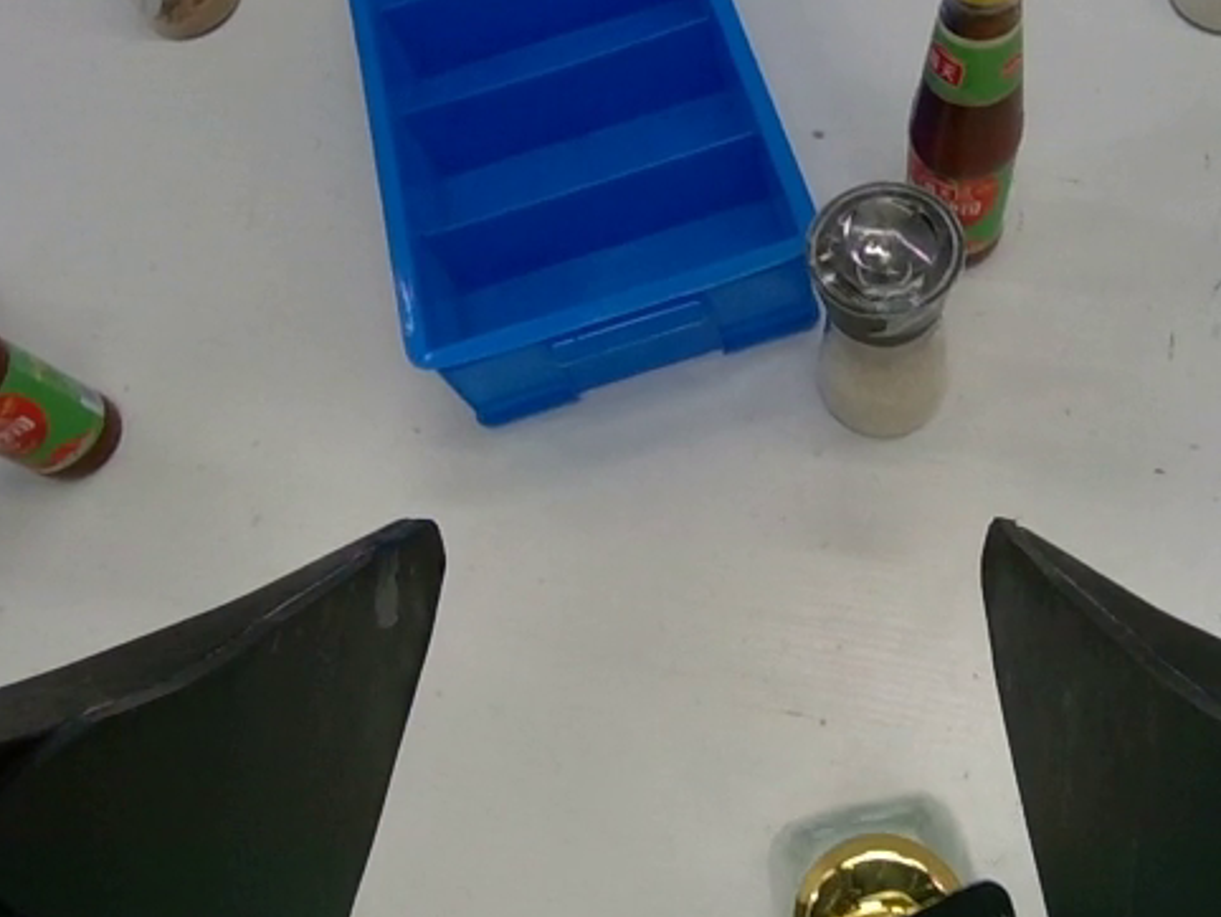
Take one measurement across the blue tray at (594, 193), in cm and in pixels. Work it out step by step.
Physical size ≈ 19.5 cm
Edges: (377, 162), (747, 46)
Apparent size = √((747 - 377)² + (162 - 46)²) = 388 px
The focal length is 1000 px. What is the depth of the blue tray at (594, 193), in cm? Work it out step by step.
Distance from the camera = focal length × physical size / apparent size = 1000 × 19.5 / 388 = 50.3 cm
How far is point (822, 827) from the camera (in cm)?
43.6
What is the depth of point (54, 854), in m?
0.069
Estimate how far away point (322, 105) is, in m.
0.629
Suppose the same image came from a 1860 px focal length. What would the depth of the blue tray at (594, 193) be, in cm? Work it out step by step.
Distance from the camera = focal length × physical size / apparent size = 1860 × 19.5 / 388 = 93.5 cm
